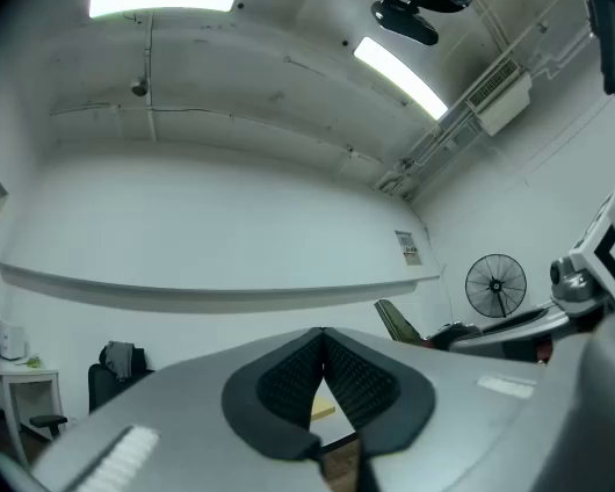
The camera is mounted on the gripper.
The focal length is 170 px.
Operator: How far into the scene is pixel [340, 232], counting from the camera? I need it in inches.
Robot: Close to 78.2 in.
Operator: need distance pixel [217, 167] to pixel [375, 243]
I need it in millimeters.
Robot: About 2085 mm apart.
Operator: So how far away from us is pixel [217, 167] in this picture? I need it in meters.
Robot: Close to 1.758 m.
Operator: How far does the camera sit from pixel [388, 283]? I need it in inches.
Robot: Looks like 78.0 in.
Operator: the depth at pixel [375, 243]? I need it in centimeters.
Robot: Somewhere near 214.6 cm.
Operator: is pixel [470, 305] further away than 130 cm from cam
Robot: yep
